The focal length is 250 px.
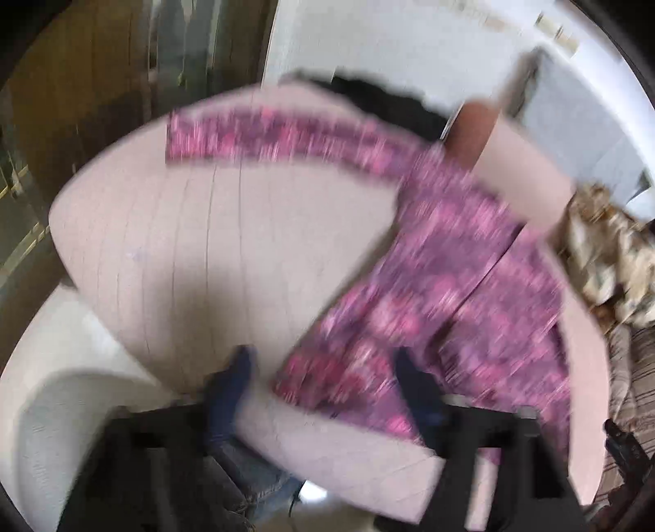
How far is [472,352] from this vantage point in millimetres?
236

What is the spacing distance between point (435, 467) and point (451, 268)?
25.1 cm

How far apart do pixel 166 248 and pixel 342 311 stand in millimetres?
212

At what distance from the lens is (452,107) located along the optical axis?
0.687 m

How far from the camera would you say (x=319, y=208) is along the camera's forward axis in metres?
0.331

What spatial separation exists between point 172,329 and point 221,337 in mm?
51

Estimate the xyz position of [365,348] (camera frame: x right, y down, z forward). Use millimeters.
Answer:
(39, 63, 227)

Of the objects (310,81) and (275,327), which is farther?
(310,81)

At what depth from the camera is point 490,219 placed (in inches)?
16.04

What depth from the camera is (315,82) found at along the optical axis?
25.35 inches

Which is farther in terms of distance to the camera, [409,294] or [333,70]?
[333,70]

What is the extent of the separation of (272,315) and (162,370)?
12.0cm

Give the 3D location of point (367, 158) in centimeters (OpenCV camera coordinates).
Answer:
(7.7, -21.7, 40.0)

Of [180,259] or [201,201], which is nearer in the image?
[180,259]

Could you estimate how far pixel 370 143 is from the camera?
0.419 m

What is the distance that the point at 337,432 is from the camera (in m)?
0.192

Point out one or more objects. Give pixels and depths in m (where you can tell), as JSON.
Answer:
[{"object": "round pink quilted cushion", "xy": [204, 254], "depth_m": 0.255}, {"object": "wooden cabinet", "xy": [102, 82]}, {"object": "black garment", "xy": [389, 102], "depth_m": 0.526}, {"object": "crumpled beige patterned cloth", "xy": [606, 262]}]

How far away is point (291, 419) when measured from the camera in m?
0.191
